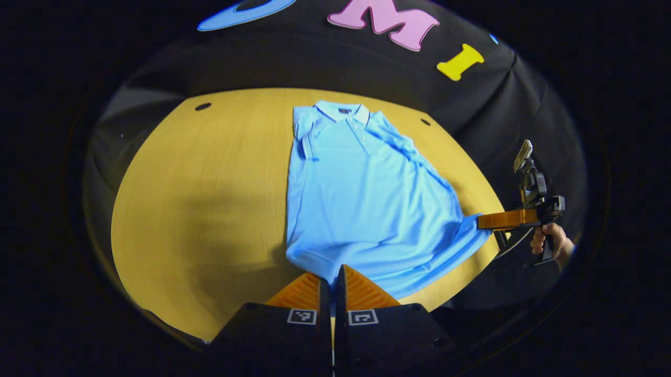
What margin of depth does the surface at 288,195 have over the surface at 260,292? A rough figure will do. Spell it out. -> Nine centimetres
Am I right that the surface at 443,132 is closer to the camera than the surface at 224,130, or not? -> No
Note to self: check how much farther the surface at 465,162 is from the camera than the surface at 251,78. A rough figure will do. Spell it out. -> Fourteen centimetres
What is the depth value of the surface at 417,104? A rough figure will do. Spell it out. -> Sixty-five centimetres
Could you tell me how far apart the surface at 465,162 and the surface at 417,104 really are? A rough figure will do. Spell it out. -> Thirty-eight centimetres
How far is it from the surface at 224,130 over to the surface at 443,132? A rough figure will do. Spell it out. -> Eighty-three centimetres
